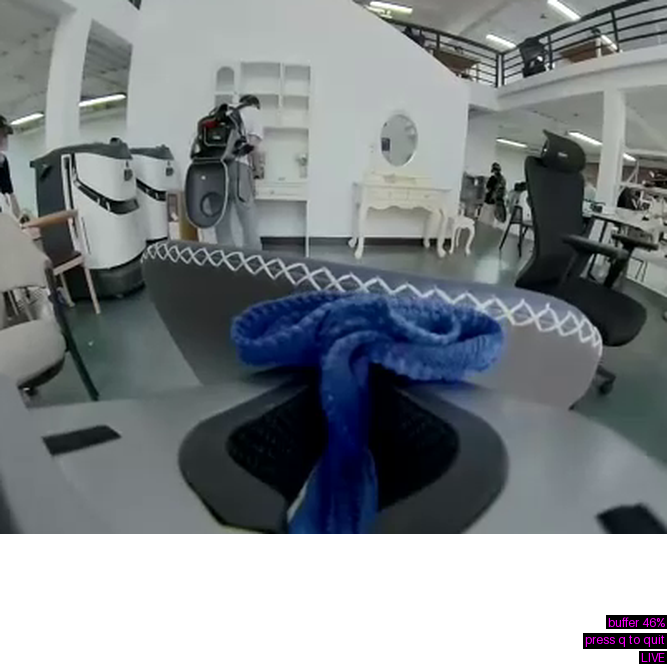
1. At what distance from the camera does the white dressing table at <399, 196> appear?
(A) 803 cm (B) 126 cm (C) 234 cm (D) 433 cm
C
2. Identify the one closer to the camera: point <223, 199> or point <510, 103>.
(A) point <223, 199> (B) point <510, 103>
A
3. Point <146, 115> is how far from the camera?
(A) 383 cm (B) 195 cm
B
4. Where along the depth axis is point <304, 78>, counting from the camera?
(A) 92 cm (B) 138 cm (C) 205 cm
C
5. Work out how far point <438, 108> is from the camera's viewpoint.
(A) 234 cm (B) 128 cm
A
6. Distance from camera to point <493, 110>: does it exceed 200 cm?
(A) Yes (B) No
A
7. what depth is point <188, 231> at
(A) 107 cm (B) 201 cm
B
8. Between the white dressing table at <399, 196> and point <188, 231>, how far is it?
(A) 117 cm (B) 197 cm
B
